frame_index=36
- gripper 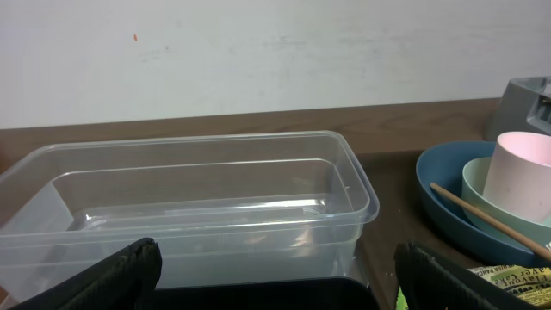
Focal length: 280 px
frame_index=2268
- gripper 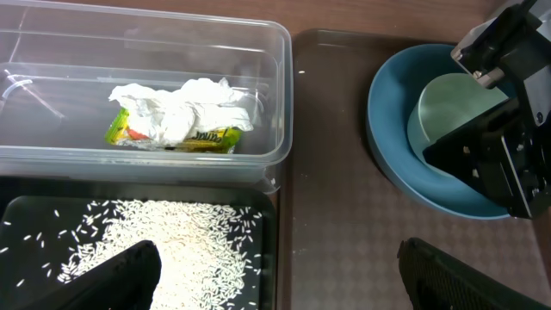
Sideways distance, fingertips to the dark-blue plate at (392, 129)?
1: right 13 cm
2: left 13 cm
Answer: 1
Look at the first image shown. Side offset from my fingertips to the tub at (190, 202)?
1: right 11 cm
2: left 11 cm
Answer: 2
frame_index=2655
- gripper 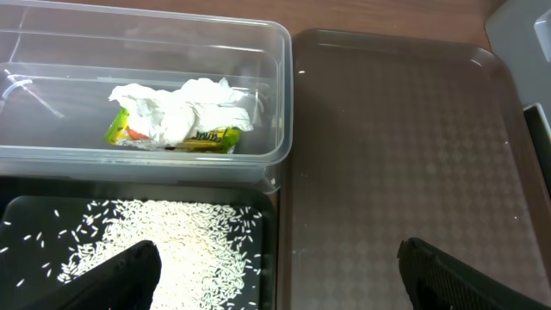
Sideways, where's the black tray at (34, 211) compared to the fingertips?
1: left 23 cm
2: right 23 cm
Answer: 1
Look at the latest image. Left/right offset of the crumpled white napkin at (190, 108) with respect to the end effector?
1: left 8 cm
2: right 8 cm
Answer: 1
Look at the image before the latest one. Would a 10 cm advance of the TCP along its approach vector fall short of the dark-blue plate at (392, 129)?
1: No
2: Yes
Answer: 2
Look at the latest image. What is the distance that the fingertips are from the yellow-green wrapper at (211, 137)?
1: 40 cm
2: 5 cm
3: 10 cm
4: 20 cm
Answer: 4
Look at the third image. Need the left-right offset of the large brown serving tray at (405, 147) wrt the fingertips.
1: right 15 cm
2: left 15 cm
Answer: 1
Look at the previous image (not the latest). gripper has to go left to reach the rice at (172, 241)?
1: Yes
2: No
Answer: 1
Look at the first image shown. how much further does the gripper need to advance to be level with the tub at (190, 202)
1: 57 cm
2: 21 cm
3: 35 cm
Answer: 2
